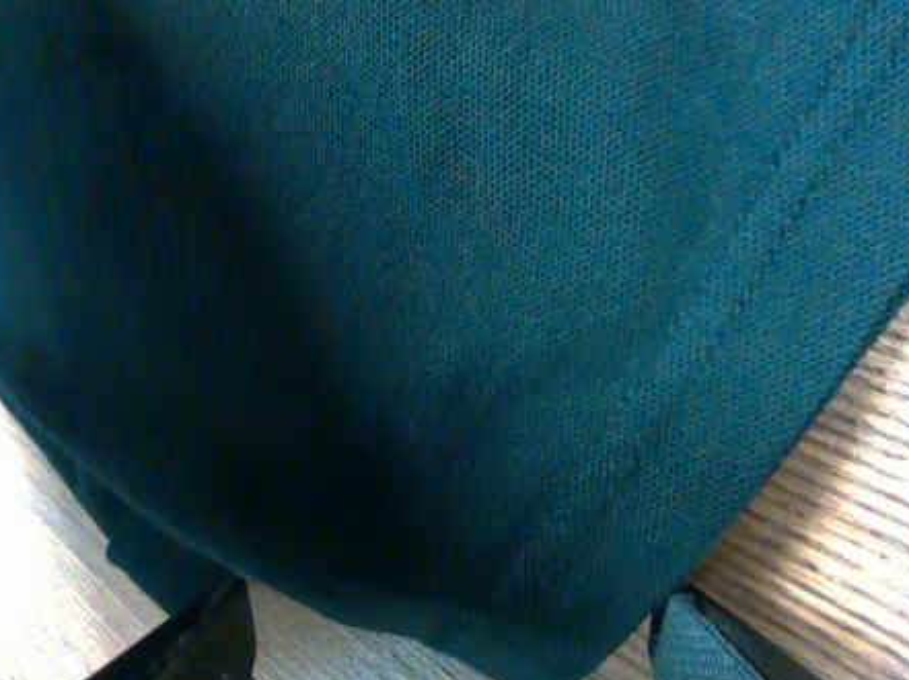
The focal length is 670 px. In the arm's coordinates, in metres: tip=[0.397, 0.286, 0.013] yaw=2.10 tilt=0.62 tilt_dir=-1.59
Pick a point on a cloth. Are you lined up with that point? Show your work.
Cloth: pixel (418, 280)
Where the gripper would land, going straight down: (525, 567)
Offset right in the image ≈ -0.018 m
Offset up in the image ≈ 0.047 m
Image right, in the arm's axes = (cos(yaw), sin(yaw)) = (cos(2.10), sin(2.10)) = (-0.505, 0.863)
Image up, in the arm's axes = (-sin(yaw), cos(yaw)) = (-0.863, -0.505)
Move = offset right × image right + offset up × image up = -0.018 × (-0.505, 0.863) + 0.047 × (-0.863, -0.505) = (-0.031, -0.039) m
Goal = tip + move = (0.397, 0.286) + (-0.031, -0.039) = (0.366, 0.247) m
Distance to move = √((-0.031)² + (-0.039)²) = 0.050 m
Lined up (within 0.02 m)? 0.050 ≥ 0.02, so no
